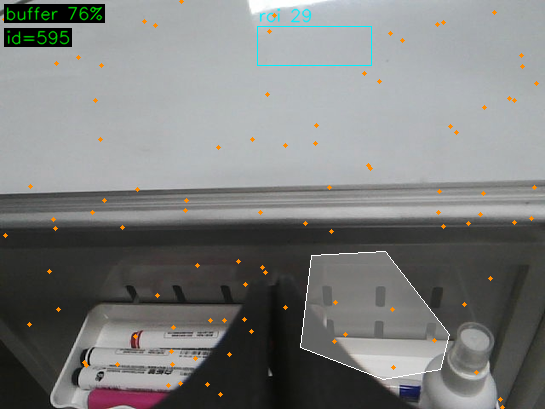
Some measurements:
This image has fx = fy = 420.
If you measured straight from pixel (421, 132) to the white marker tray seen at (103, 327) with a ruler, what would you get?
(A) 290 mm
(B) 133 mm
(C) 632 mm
(A)

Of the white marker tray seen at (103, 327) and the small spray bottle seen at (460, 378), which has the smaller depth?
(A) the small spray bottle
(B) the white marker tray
(A)

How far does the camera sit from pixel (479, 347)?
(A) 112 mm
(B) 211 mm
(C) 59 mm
(B)

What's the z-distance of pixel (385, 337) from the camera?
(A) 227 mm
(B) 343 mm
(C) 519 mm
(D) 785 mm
(B)

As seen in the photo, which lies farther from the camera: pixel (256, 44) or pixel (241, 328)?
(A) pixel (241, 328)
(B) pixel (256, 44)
(B)

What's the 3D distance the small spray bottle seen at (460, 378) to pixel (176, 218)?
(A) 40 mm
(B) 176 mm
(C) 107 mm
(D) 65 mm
(B)

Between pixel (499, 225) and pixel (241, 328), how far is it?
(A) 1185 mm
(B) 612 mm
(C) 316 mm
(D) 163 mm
(D)

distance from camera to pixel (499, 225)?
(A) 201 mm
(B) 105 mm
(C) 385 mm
(A)

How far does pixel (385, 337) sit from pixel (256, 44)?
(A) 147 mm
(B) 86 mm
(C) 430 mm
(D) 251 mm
(D)

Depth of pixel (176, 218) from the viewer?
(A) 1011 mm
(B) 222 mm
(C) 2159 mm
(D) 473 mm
(B)

